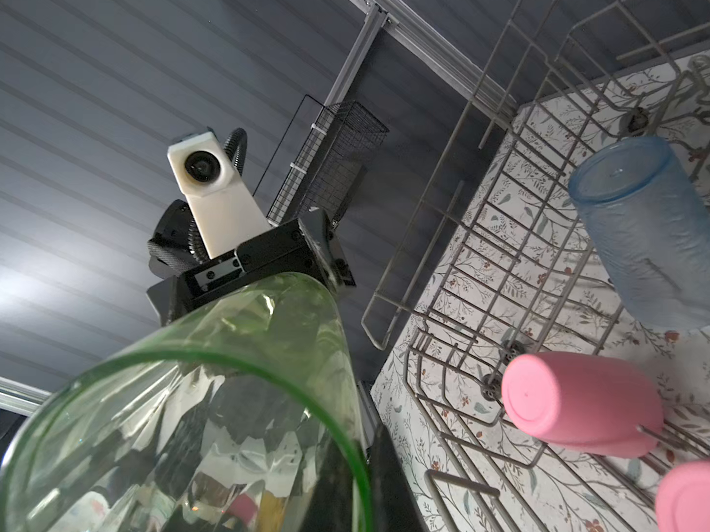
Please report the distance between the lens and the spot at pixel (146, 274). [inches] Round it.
27 inches
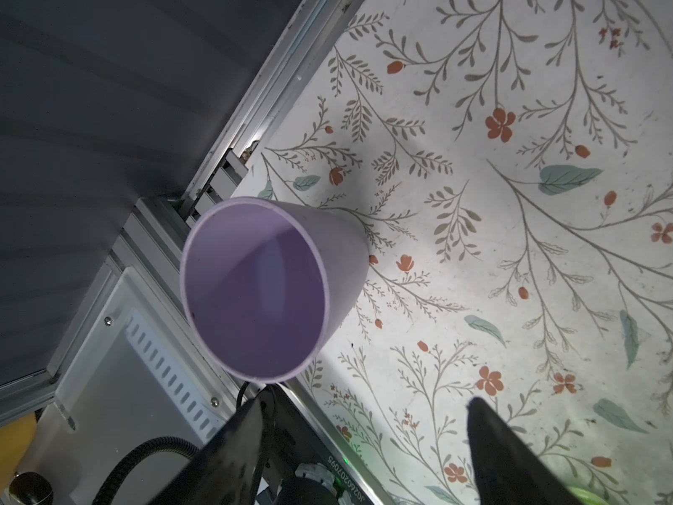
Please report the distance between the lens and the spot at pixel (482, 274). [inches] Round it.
7 inches
